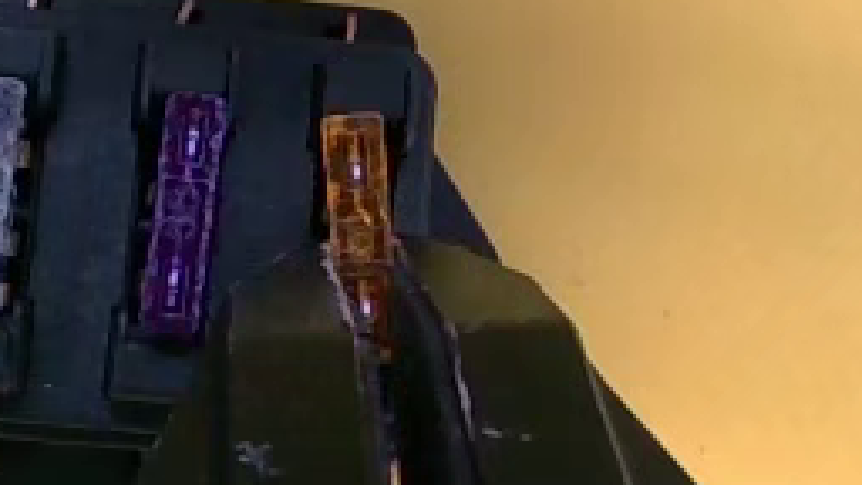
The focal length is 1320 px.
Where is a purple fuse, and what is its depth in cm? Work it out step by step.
Pixel: (196, 119)
Endpoints: (166, 339), (199, 96)
Apparent size = sqrt((199 - 166)^2 + (339 - 96)^2) = 245 px
True size: about 1.9 cm
Distance from the camera = focal length * true size / apparent size = 1320 * 1.9 / 245 = 10.2 cm
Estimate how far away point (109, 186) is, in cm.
10.4
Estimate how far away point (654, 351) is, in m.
0.130
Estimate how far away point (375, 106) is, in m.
0.107
